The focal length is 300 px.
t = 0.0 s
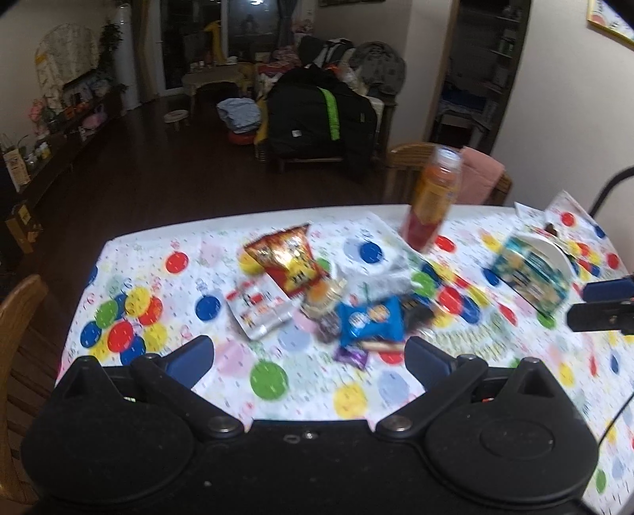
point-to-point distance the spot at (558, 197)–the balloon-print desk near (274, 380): 0.8 m
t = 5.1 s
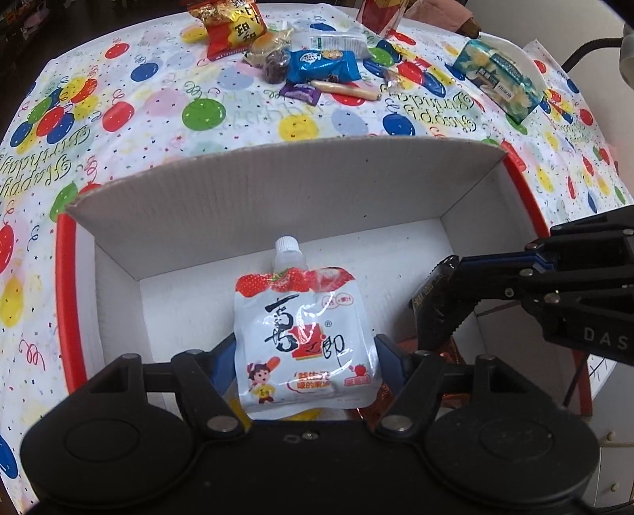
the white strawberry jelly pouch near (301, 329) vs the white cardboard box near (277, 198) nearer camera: the white strawberry jelly pouch
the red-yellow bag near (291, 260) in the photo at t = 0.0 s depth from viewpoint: 0.4 m
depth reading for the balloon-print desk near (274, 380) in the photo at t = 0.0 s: 0.3 m
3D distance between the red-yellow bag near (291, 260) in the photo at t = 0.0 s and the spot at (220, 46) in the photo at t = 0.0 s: 4.6 m
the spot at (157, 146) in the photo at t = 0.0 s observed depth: 2.3 m
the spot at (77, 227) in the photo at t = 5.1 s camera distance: 0.1 m
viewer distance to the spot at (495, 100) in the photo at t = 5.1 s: 0.4 m
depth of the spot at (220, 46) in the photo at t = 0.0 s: 3.3 m
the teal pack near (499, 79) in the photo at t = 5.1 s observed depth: 0.3 m
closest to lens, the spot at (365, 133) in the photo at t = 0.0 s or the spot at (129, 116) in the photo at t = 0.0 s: the spot at (365, 133) in the photo at t = 0.0 s
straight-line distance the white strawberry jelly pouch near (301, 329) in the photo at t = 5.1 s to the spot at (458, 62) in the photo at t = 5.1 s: 0.5 m
